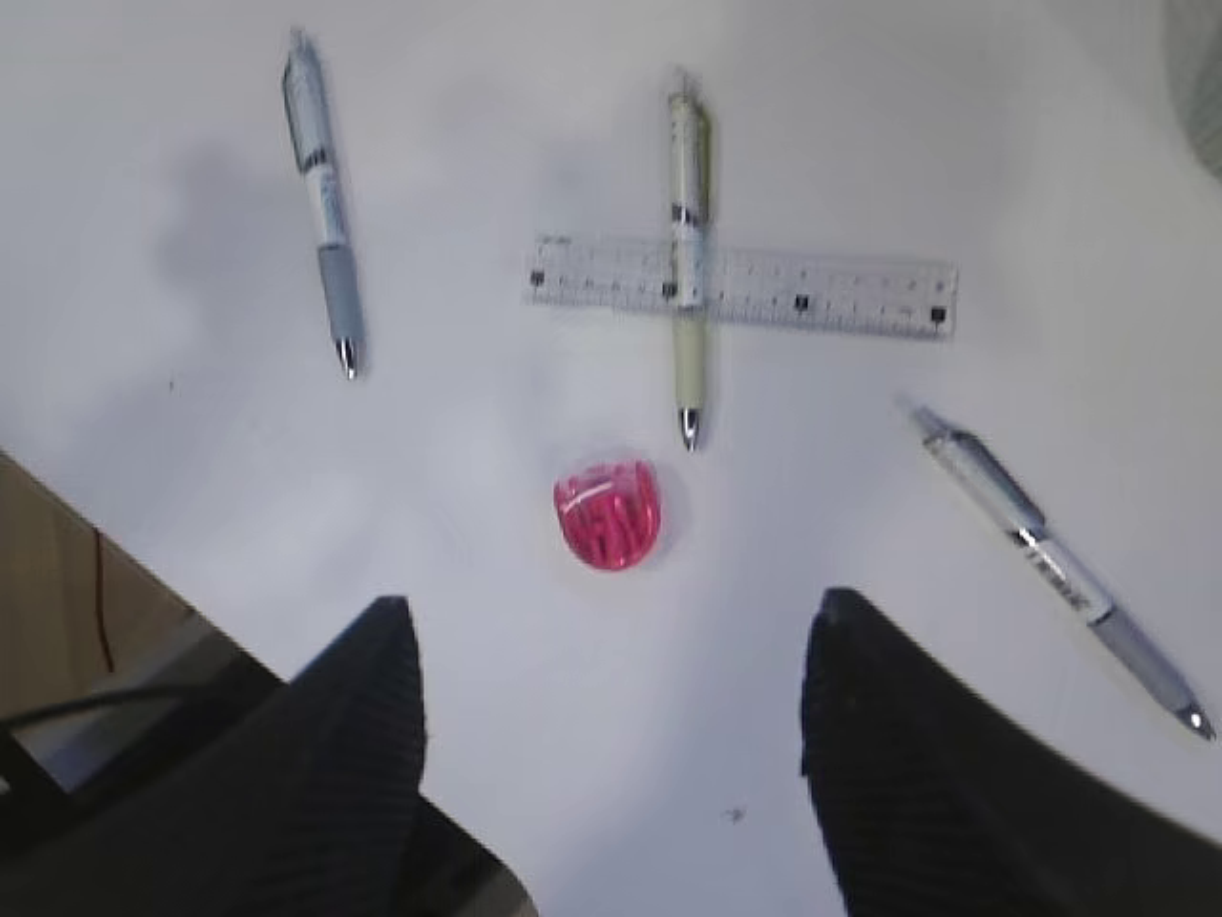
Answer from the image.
width of the red pencil sharpener at pixel (608, 507)? Reply in plain English.
The width of the red pencil sharpener at pixel (608, 507) is 3.8 centimeters.

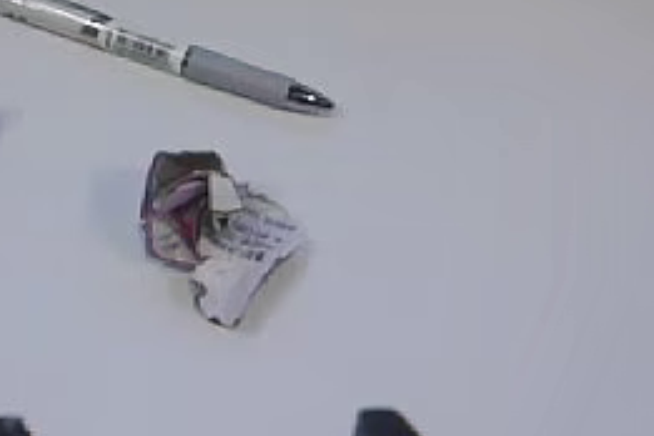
width of the small paper wad at pixel (214, 226)? Reply in plain English.
The width of the small paper wad at pixel (214, 226) is 3.4 centimeters.

